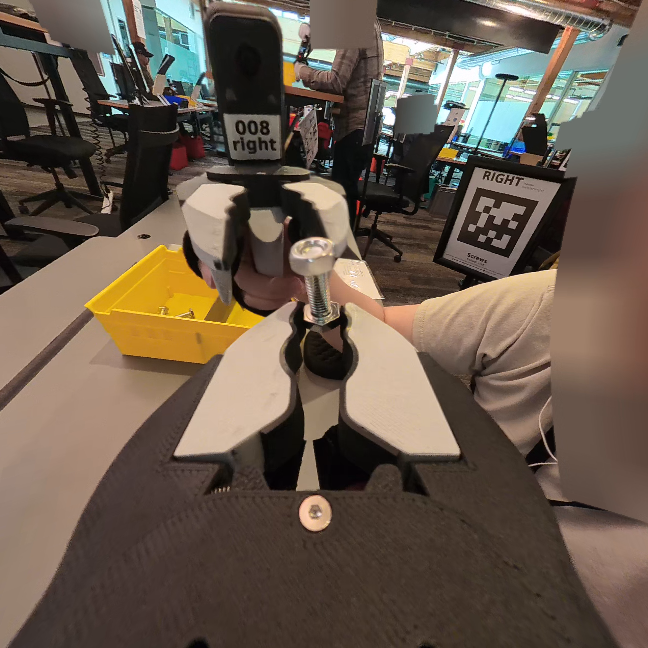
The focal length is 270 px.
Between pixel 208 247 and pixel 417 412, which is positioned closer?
pixel 417 412

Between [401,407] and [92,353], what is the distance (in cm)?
52.7

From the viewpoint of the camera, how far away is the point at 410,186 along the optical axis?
2239 millimetres

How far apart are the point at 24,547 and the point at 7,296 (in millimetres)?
474

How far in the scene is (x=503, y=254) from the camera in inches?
30.05

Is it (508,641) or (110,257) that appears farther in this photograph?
(110,257)

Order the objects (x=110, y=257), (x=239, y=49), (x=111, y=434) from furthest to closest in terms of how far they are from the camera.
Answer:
(x=110, y=257)
(x=111, y=434)
(x=239, y=49)

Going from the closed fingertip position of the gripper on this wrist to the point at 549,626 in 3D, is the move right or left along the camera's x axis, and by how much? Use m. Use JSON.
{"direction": "right", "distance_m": 0.032}

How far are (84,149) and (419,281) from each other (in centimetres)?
287.6

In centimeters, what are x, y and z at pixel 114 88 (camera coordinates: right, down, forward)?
(-299.2, -336.8, 388.4)

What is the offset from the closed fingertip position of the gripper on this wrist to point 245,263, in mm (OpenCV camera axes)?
(-59, -37, 62)

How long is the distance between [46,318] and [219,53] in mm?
549

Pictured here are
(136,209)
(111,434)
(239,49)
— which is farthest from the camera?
(136,209)

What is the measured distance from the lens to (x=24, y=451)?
31.1 cm

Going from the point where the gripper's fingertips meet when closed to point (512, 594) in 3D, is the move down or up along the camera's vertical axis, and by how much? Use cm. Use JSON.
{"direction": "down", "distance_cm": 5.0}

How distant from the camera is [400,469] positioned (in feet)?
0.21

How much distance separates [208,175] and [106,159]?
193.62 inches

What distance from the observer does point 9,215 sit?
186.4 centimetres

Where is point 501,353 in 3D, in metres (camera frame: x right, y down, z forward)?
(0.215, 0.036, 0.329)

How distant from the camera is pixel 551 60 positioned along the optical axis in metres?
4.78

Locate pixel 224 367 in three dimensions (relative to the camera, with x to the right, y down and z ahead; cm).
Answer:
(-3.2, 1.4, 8.8)

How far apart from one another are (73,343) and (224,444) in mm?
536

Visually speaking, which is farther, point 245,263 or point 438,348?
point 438,348

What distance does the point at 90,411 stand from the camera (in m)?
0.36

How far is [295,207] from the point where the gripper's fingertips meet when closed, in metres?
0.06

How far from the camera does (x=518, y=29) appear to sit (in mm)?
4715

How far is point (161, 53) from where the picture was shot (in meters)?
4.86
